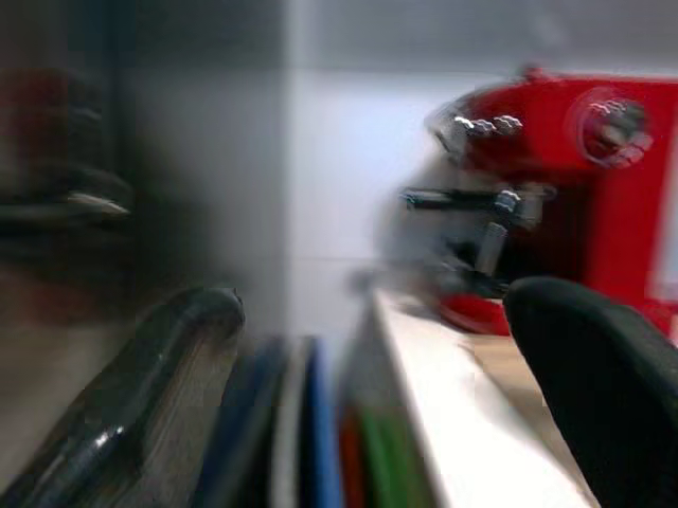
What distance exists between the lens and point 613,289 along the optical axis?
0.46 metres

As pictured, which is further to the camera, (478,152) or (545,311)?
(478,152)

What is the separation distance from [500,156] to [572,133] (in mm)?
76

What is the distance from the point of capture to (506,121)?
0.46m

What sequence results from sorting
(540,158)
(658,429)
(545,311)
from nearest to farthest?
(658,429) < (545,311) < (540,158)

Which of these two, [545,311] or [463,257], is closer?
[545,311]

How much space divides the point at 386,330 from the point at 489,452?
251 millimetres

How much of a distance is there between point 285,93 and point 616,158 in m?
0.44

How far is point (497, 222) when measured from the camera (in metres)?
0.55

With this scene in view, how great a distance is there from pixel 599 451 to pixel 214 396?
0.226 feet

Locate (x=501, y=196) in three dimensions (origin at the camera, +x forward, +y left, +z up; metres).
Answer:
(0.522, -0.194, 0.073)

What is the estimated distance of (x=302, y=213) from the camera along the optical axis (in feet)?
2.15

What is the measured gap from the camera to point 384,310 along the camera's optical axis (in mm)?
586

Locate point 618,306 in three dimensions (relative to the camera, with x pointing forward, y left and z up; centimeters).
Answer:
(7.6, -4.9, -0.9)

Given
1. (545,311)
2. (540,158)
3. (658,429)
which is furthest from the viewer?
(540,158)

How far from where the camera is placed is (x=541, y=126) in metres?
0.43

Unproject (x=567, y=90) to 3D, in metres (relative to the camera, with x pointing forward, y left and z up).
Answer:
(0.426, -0.225, 0.165)

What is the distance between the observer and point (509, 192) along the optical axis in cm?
51.7

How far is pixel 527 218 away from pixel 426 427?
0.34 m

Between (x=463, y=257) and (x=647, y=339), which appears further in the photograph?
(x=463, y=257)

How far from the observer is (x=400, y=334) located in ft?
1.54

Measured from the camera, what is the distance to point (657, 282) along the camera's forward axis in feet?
1.51

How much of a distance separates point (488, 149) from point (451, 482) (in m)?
0.37
